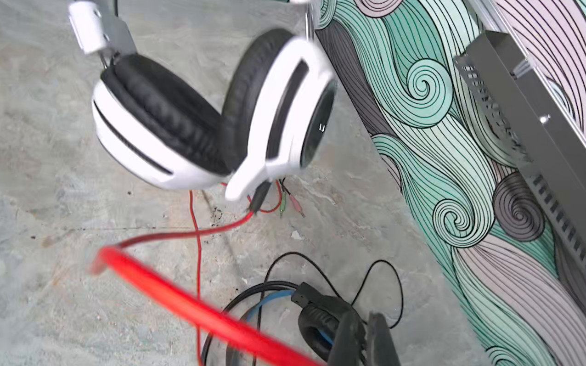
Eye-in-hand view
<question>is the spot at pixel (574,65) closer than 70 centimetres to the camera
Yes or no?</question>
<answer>Yes</answer>
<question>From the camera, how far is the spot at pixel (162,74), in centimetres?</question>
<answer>21.9 centimetres</answer>
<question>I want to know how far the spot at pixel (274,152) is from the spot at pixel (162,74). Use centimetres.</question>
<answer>8.7 centimetres</answer>
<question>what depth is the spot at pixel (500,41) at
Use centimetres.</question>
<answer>45.3 centimetres</answer>
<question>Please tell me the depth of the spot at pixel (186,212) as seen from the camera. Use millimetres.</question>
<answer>531 millimetres</answer>
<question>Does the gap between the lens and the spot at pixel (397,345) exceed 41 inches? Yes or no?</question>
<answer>No</answer>
